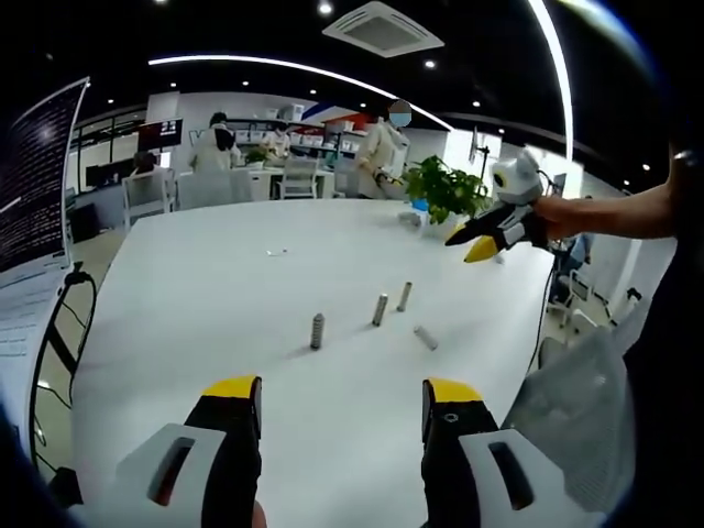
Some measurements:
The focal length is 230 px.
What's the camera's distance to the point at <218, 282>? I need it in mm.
421 mm
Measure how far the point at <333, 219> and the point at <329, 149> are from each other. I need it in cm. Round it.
465 cm
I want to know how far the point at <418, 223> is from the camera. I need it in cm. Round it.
105 cm
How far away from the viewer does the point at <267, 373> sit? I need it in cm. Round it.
27 cm
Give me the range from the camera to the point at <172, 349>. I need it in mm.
254 mm
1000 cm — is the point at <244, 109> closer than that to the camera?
Yep
